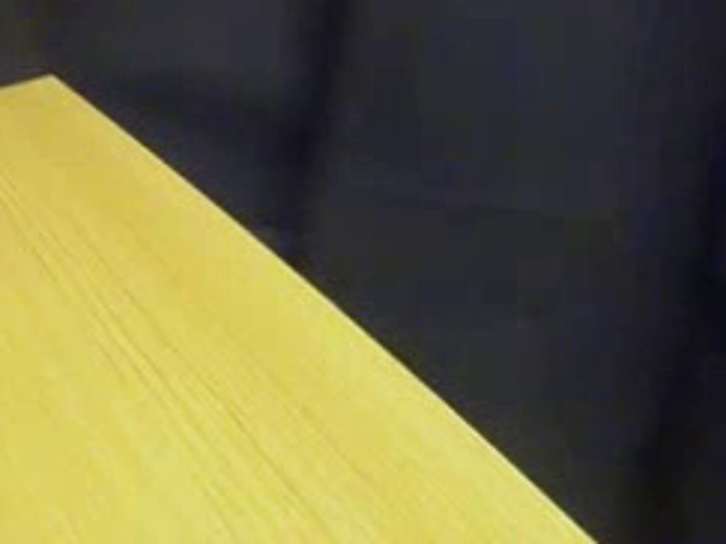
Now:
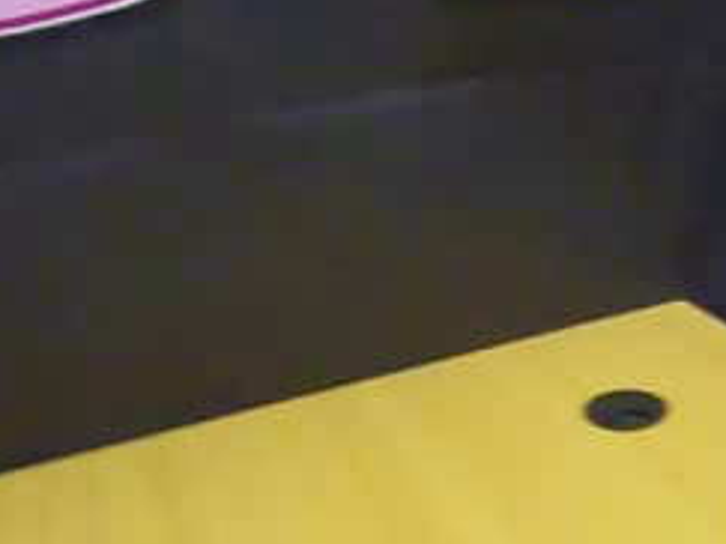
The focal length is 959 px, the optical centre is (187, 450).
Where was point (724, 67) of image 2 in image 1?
out of view
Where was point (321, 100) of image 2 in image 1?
out of view
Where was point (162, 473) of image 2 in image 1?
out of view
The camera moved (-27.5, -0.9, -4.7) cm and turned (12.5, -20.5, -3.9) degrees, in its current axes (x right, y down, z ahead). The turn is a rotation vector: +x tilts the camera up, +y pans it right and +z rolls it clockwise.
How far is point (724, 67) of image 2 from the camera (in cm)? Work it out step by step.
Same point in image 1: out of view, so can't triangulate
Depth ≈ 57.7 cm
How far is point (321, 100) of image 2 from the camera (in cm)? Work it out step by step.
Same point in image 1: out of view, so can't triangulate
Depth ≈ 55.0 cm
